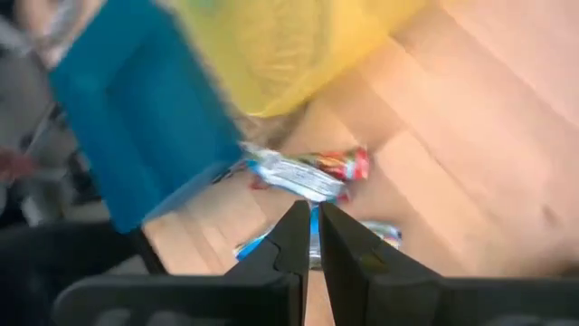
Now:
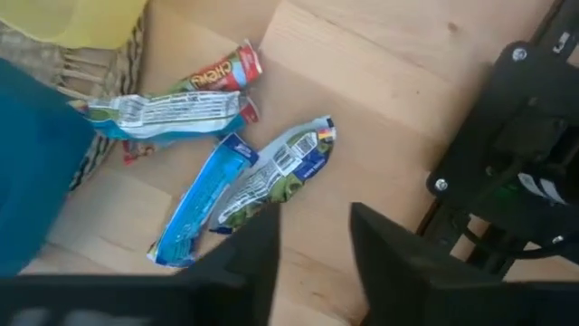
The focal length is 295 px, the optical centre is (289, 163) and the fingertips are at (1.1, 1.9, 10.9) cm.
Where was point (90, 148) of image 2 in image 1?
[234, 165]
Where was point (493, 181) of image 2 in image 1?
out of view
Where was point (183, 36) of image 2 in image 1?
[325, 123]
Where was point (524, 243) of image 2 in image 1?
out of view
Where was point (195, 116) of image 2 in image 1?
[307, 184]
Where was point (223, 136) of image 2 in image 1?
[318, 203]
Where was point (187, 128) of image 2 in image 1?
[298, 189]
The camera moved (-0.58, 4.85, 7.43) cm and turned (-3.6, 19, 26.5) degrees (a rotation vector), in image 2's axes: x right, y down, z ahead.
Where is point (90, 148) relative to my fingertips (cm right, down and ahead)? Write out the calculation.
Match in image 1: (234, 165)
Lens distortion: small
With the camera's turn undone = (234, 165) rotated by (3.6, -19, -26.5) degrees = (129, 198)
Shift in y = 198 - 148 = 50 px
Pixels from centre = 198 - 163 = 35 px
Depth = (focal length · move down - pixels from centre · move ahead) / shift = (295 · 4.85 - 35 · 7.43) / 50 = (1430.75 - 260.05) / 50 = 1170.7 / 50 = 23.4 cm
Right of the camera ≈ -16.0 cm
Down from the camera ≈ -1.2 cm
Offset = (right, down, depth) - fingertips = (-16.0, -1.2, 23.4) - (1.1, 1.9, 10.9) = (-17.1, -3.1, 12.5) cm
Between the fingers? no
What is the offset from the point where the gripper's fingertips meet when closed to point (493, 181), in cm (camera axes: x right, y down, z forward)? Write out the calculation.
Match in image 1: out of view, so can't triangulate
Depth by eye ≈ 21.4 cm
Right of the camera ≈ 15.0 cm
Down from the camera ≈ 1.3 cm
Offset = (right, down, depth) - fingertips = (15.0, 1.3, 21.4) - (1.1, 1.9, 10.9) = (13.9, -0.6, 10.5) cm
Between the fingers? no
